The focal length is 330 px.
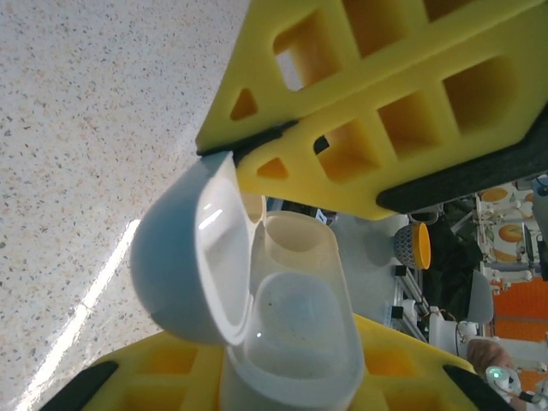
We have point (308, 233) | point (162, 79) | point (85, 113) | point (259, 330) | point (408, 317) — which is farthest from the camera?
point (408, 317)

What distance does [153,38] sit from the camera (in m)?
0.311

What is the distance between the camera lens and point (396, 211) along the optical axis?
6.4cm

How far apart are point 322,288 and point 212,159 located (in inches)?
1.29

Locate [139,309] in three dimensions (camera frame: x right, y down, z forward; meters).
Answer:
(-0.110, 0.086, 0.272)

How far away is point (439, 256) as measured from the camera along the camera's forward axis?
5.369 ft

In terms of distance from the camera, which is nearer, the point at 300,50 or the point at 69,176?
the point at 300,50

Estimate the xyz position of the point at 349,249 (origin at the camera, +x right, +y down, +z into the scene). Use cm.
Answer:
(14.3, 8.4, 63.0)

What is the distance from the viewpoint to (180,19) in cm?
34.1

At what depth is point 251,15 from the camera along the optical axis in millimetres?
55

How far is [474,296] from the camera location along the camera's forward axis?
1.569 metres

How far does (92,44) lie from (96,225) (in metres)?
0.144

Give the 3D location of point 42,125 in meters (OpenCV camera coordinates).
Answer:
(-0.160, -0.055, 0.227)

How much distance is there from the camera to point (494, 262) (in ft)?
11.529

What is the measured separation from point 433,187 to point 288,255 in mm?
33

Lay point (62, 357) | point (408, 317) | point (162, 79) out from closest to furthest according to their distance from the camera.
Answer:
point (62, 357) → point (162, 79) → point (408, 317)

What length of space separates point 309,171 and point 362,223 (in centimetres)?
65.8

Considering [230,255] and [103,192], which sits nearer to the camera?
[230,255]

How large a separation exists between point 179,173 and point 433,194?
11.29 inches

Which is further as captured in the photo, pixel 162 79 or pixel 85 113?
pixel 162 79

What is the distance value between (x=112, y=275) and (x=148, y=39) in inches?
8.41

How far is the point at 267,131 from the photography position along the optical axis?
6.2cm

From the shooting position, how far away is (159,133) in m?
0.306
